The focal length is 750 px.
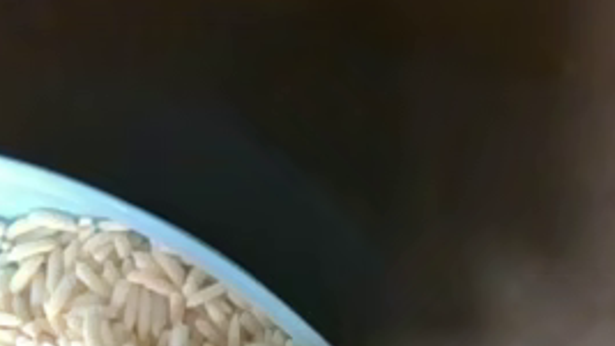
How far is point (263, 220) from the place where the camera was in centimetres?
11.1

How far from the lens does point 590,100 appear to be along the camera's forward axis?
10.8 cm

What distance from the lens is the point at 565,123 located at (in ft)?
0.36

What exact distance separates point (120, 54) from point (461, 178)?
0.05 m

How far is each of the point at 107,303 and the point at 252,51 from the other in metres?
0.04

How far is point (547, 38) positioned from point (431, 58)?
1.7cm

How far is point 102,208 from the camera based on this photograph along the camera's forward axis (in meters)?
0.11

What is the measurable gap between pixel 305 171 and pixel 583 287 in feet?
0.15

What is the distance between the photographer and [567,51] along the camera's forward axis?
10.7 cm

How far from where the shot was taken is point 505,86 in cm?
10.8

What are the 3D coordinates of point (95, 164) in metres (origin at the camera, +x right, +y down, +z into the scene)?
(-0.030, -0.001, 0.110)

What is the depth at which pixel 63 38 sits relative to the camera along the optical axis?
0.11 m

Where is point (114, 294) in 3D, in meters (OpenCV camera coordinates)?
(-0.026, 0.017, 0.107)

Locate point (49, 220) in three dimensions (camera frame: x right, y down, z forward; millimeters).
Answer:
(-35, 6, 107)

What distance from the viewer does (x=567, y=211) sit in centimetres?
11.0

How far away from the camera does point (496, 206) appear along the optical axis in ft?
0.36

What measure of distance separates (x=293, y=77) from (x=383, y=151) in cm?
1.7
